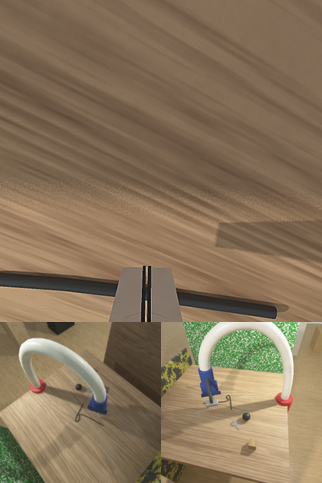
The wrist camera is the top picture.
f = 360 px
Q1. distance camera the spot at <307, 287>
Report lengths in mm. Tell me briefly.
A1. The spot at <307, 287> appears at a camera distance of 158 mm.

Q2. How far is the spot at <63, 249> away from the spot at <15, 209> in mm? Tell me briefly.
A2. distance from the spot at <63, 249> to the spot at <15, 209> is roughly 25 mm

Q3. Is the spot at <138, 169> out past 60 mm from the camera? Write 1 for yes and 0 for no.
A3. 1

